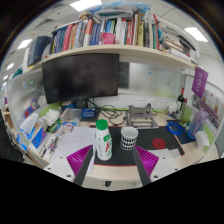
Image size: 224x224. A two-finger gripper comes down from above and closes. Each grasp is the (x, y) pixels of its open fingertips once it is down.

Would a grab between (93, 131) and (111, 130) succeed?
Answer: Yes

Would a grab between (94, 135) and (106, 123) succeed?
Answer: Yes

